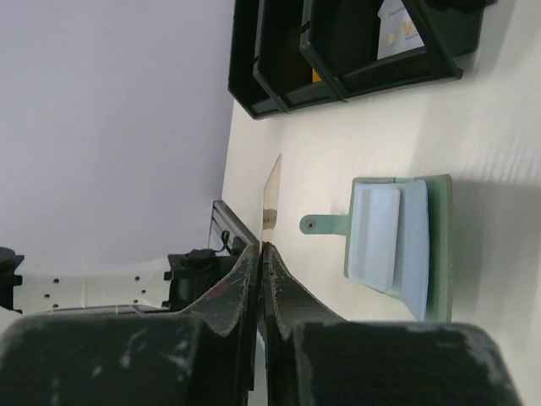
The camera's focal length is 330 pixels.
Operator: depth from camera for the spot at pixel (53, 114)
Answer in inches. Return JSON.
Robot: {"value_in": 26.7}
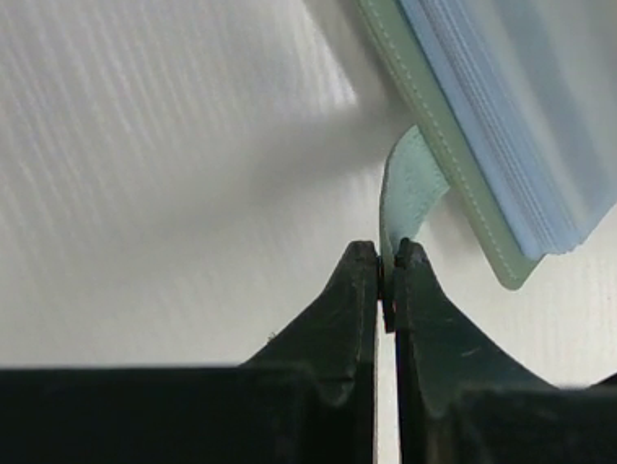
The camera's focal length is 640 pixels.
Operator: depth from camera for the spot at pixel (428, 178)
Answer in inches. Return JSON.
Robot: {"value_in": 6.9}
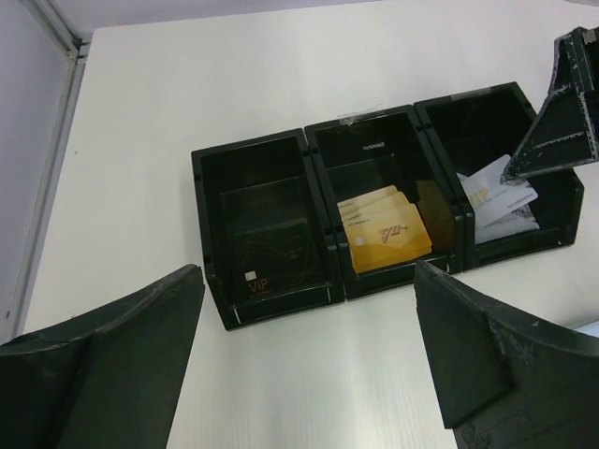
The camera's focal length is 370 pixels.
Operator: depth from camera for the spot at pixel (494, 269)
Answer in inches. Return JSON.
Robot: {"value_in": 15.3}
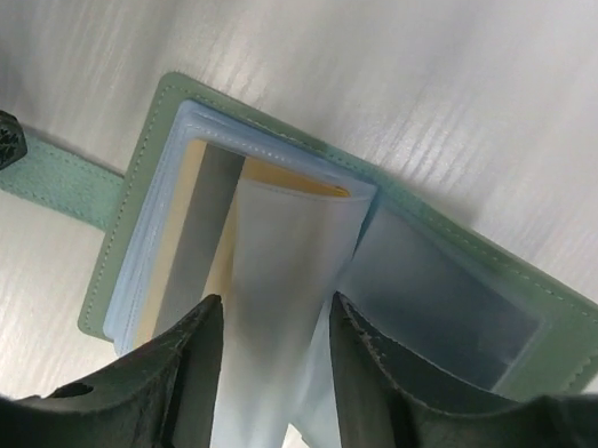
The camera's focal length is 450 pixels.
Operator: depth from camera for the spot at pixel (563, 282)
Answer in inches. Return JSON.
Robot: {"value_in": 6.5}
